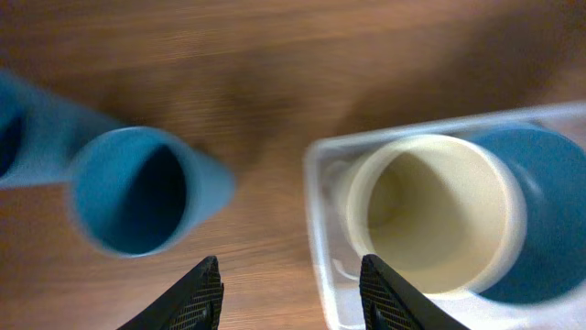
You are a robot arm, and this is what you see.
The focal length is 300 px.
Q: Estimate the left/right move needed to align the gripper with the blue bowl located at (x=544, y=159). Roughly is fine. Write numbers in words.
A: Twenty-five centimetres right
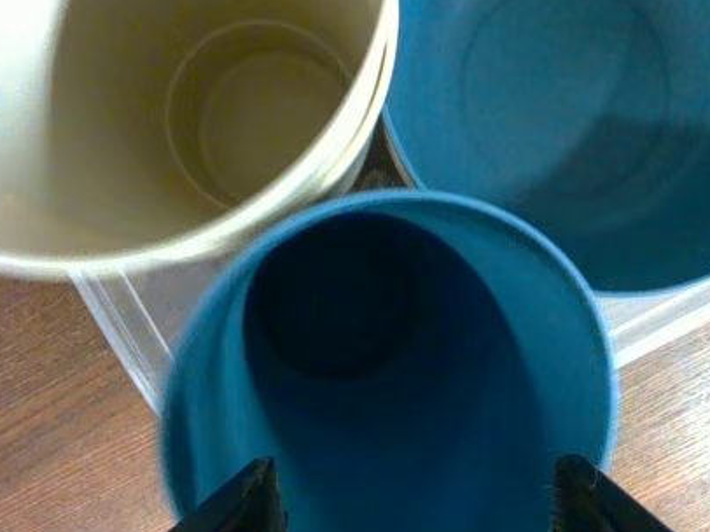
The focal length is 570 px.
Q: Estimate the left/right move needed to align the gripper with the blue bowl located at (x=625, y=100). Roughly is fine. Write numbers in words.
A: Nine centimetres right
